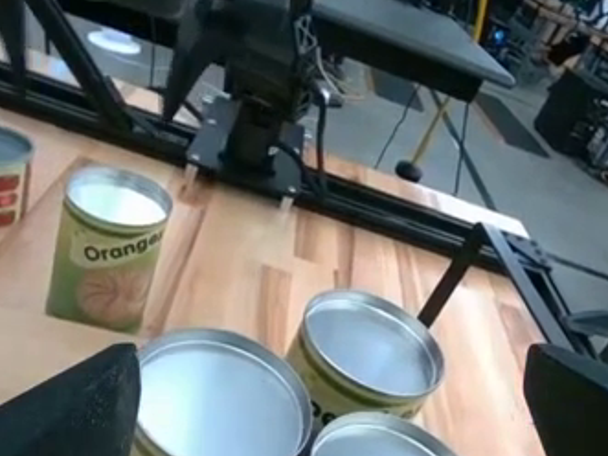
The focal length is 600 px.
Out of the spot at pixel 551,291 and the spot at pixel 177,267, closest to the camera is the spot at pixel 177,267.
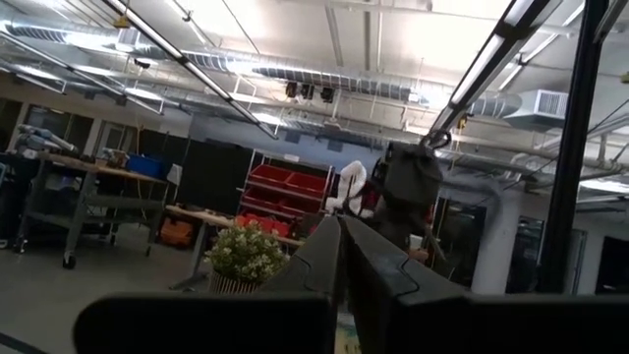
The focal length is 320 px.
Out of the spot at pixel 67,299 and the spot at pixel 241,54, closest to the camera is the spot at pixel 67,299.
